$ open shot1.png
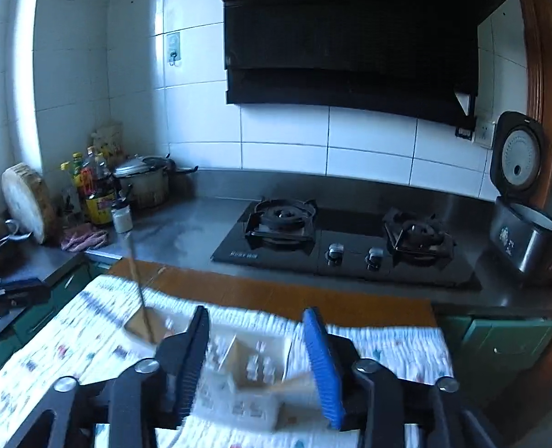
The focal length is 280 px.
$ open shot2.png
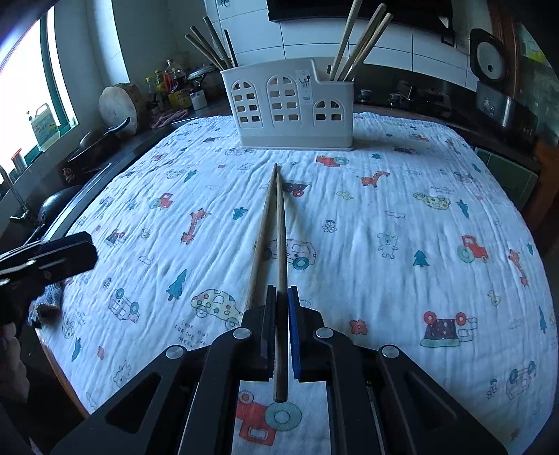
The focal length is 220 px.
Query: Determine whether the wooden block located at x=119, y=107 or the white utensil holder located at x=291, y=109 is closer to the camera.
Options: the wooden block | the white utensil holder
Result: the white utensil holder
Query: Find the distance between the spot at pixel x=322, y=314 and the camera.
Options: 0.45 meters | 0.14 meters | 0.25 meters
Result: 0.14 meters
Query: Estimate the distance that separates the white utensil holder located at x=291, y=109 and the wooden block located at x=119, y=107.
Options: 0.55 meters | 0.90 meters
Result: 0.90 meters
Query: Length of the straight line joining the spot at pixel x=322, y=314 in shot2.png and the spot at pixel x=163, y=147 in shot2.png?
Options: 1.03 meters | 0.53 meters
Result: 0.53 meters
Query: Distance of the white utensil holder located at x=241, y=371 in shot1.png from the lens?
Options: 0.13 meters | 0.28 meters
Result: 0.28 meters
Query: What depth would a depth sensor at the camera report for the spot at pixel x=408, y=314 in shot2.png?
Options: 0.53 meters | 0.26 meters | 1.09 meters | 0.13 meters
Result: 0.13 meters
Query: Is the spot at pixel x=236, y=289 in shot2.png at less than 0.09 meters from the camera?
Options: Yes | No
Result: No
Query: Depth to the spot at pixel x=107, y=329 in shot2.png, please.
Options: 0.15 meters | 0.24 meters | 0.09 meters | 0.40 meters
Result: 0.15 meters
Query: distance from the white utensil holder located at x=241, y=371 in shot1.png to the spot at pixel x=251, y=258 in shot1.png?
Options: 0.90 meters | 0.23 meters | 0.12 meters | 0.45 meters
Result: 0.45 meters
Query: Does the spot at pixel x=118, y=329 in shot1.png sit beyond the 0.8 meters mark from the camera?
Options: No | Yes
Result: No
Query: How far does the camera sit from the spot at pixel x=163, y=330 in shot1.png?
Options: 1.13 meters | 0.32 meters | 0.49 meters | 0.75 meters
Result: 0.32 meters
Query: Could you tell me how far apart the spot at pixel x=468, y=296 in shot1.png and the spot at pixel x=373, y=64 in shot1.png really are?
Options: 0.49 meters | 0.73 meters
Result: 0.73 meters
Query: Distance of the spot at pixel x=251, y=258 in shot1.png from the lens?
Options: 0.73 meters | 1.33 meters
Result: 0.73 meters
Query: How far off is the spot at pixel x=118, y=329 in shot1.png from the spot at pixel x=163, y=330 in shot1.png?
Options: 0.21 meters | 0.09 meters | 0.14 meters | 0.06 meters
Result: 0.21 meters
